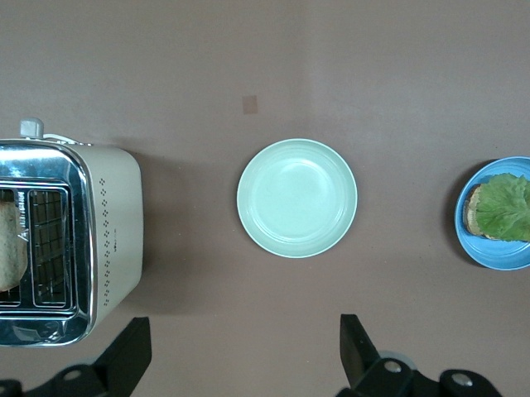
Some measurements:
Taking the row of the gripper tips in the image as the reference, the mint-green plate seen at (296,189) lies above it.
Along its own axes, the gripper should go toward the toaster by 21.4 centimetres left and 3.5 centimetres up.
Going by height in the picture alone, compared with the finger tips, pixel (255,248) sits higher.
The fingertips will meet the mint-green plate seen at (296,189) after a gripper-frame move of 5.9 centimetres right, 4.9 centimetres up and 38.8 centimetres forward.
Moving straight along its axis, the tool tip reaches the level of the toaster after 20.5 centimetres.
